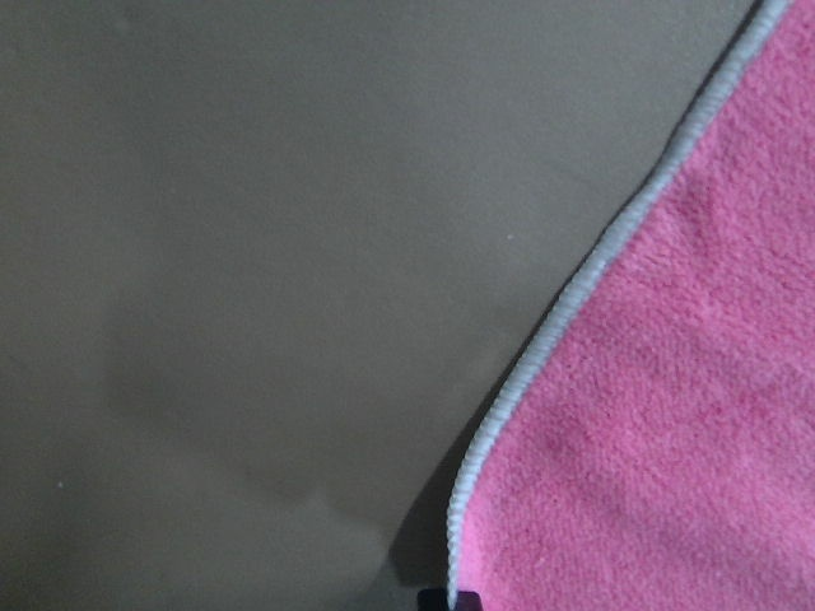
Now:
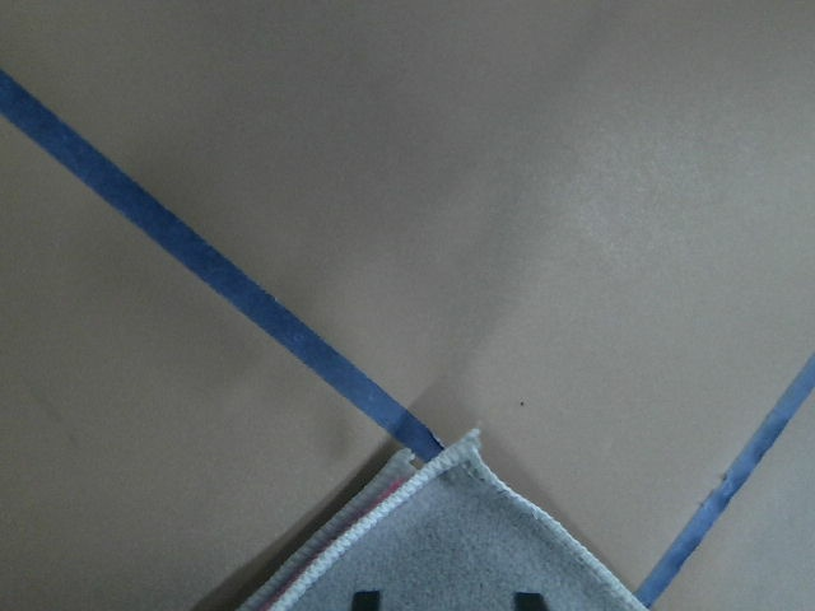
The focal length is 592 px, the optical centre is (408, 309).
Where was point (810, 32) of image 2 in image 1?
out of view
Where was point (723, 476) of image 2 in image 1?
out of view
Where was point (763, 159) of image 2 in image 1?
out of view
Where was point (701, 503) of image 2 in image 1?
out of view
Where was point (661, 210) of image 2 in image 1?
out of view
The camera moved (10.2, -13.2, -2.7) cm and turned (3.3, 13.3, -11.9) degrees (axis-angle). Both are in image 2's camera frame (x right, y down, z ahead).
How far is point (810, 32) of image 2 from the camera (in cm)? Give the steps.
Same point in image 1: out of view, so can't triangulate
Depth ≈ 22.0 cm
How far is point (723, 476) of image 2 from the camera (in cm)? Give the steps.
Same point in image 1: out of view, so can't triangulate
Depth ≈ 23.0 cm
